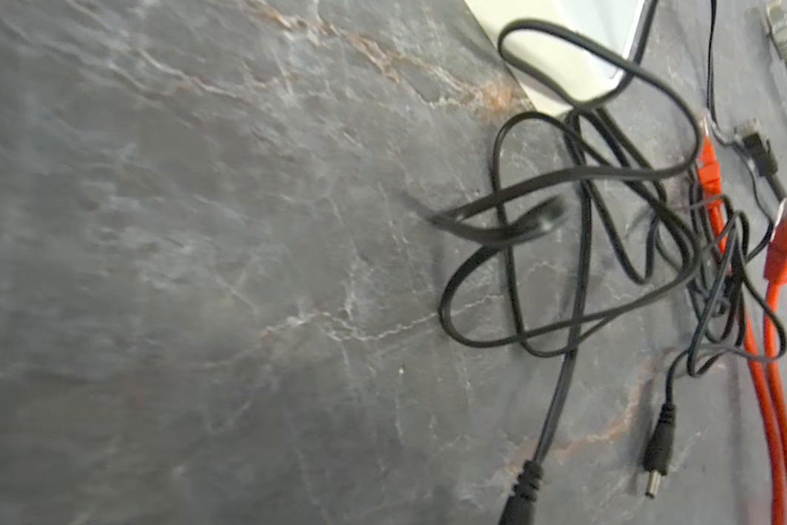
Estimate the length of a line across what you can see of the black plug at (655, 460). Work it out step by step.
Real span ≈ 3.5 cm
Endpoints: (649, 497), (667, 402)
Span in pixels = sqrt((667 - 649)^2 + (497 - 402)^2) = 97 px
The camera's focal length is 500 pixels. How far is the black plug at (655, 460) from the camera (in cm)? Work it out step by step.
Distance = focal length * real span / span in pixels = 500 * 3.5 / 97 = 18.0 cm
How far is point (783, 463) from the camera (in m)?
0.280
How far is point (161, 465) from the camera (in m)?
0.083
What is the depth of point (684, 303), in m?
0.229
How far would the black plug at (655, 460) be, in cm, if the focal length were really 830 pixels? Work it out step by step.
Distance = focal length * real span / span in pixels = 830 * 3.5 / 97 = 29.9 cm
